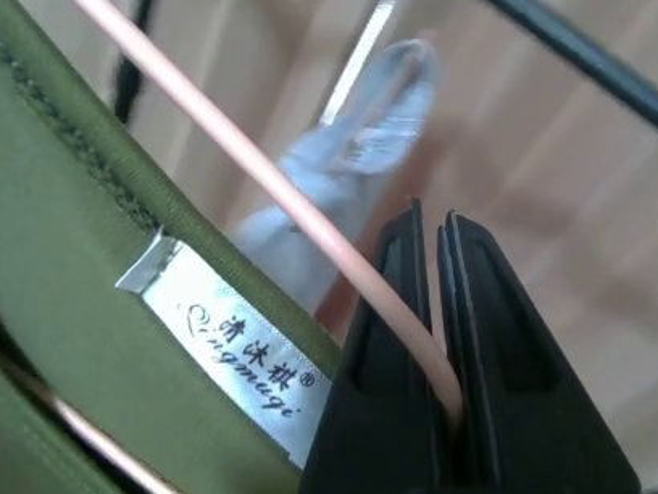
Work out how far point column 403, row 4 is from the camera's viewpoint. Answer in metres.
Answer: Its depth is about 0.573 metres.
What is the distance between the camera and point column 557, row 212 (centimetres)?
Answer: 61.2 centimetres, roughly.
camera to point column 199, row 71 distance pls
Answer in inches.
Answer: It's about 28.8 inches away.
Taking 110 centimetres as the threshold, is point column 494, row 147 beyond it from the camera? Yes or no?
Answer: No
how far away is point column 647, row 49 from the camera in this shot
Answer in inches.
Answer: Somewhere near 18.9 inches.
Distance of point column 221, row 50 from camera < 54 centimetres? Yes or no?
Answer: No
